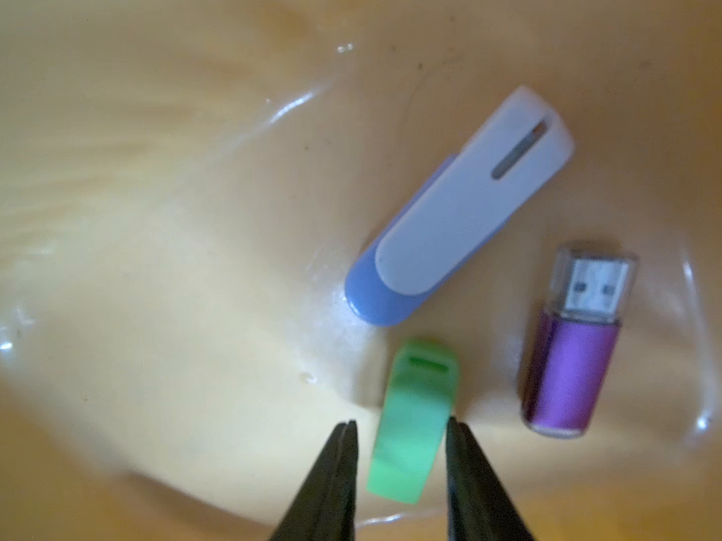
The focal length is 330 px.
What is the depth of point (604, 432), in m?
0.094
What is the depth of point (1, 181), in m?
0.093
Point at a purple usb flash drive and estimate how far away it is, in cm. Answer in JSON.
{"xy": [592, 279], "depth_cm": 7.3}
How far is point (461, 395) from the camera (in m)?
0.096
